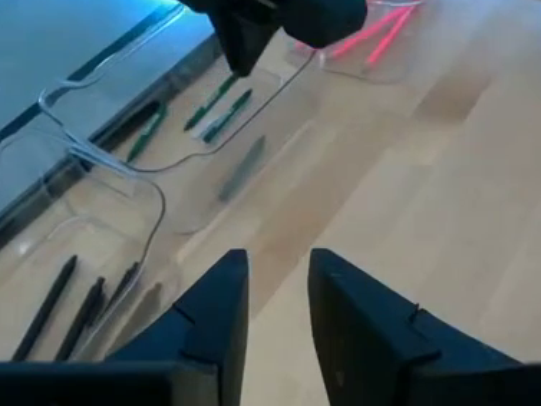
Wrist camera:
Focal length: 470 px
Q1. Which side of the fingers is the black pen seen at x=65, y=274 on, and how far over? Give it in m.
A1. 0.163 m left

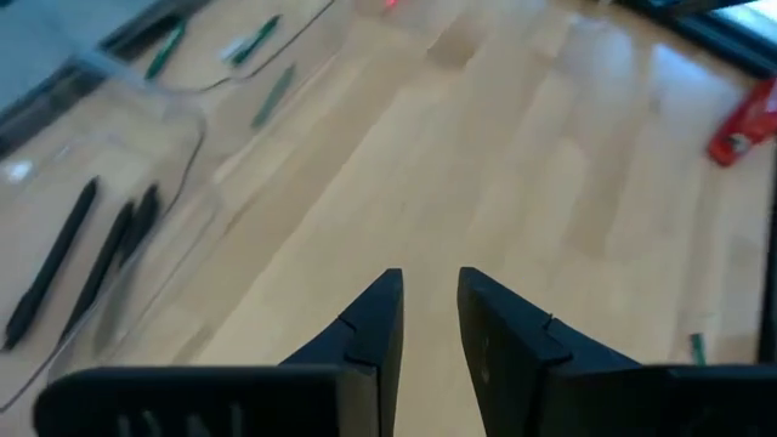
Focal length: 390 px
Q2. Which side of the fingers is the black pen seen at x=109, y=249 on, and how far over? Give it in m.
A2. 0.244 m left

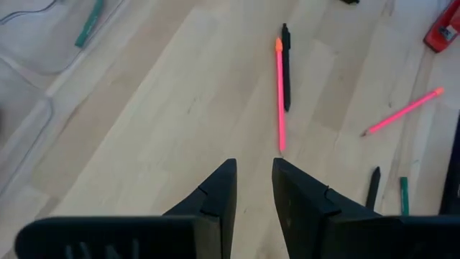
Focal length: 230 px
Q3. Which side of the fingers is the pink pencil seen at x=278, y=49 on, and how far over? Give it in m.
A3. 0.060 m right

